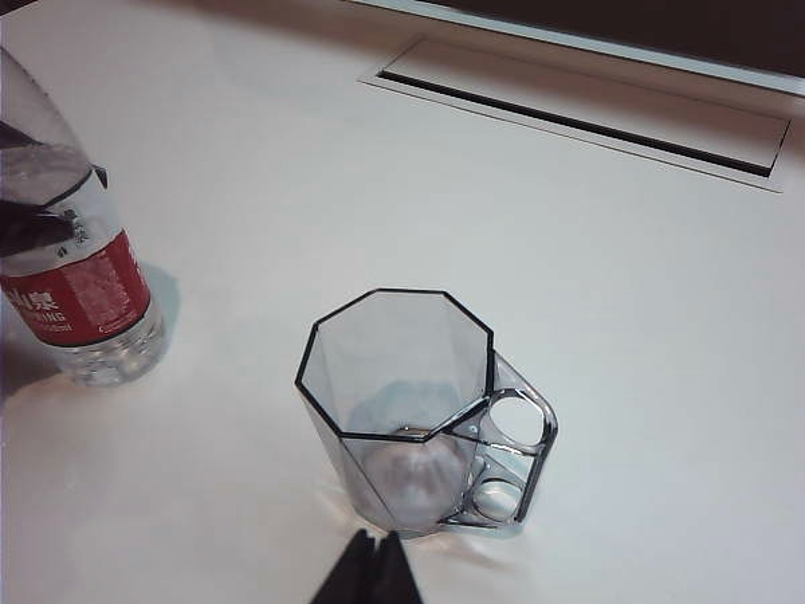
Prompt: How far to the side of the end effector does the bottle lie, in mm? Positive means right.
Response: -180

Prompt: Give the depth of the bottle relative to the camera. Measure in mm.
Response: 312

